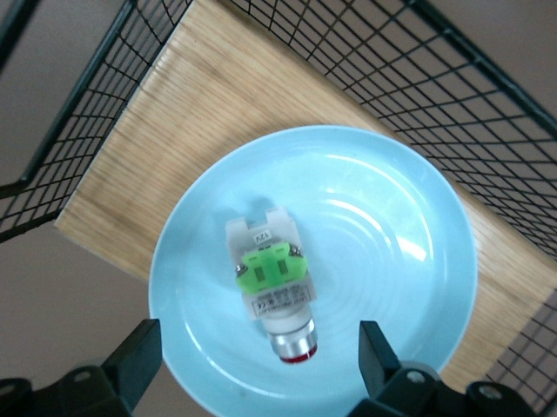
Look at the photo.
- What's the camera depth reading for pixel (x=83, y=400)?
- roughly 91 millimetres
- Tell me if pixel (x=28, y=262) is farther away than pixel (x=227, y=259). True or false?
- true
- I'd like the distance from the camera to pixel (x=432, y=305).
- roughly 209 millimetres
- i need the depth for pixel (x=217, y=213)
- roughly 184 millimetres
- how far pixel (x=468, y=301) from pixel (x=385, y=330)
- roughly 52 millimetres
